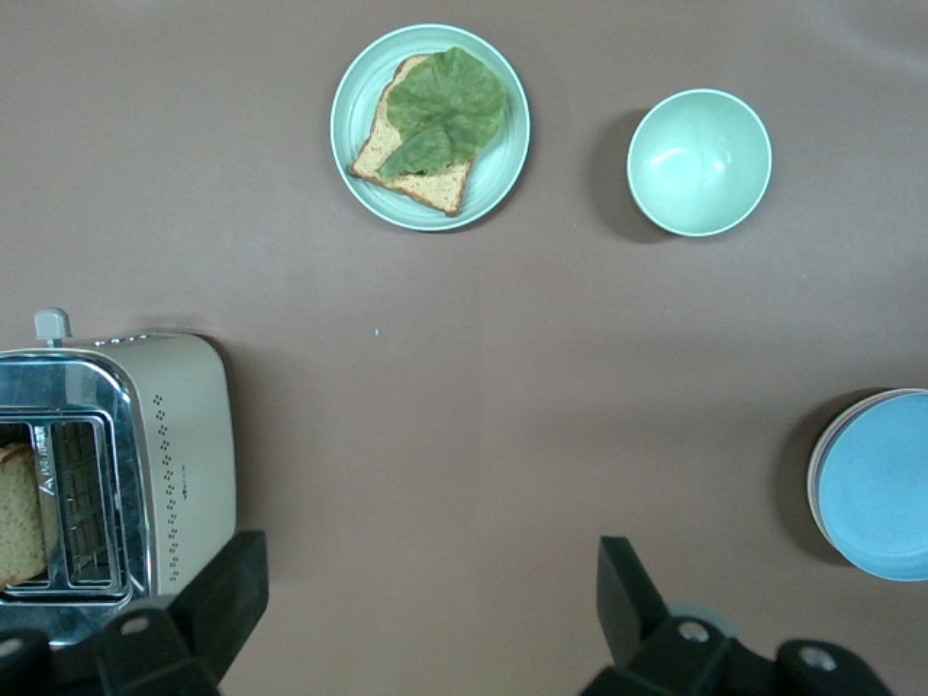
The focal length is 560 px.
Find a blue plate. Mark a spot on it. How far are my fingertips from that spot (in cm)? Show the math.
Where the fingertips would meet: pixel (433, 566), depth ≈ 16.4 cm
Blue plate: pixel (498, 167), depth ≈ 57.4 cm
Forward = object depth - fingertip depth = 57.4 - 16.4 = 41.0 cm
Right of the fingertips ≈ 4.0 cm
Down from the fingertips ≈ -25.3 cm
Straight-line distance = sqrt(forward^2 + right^2 + down^2) = sqrt(41.0^2 + 4.0^2 + (-25.3)^2) = 48.3 cm
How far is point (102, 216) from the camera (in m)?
0.60
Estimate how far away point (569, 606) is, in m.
0.64
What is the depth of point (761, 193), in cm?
53.3
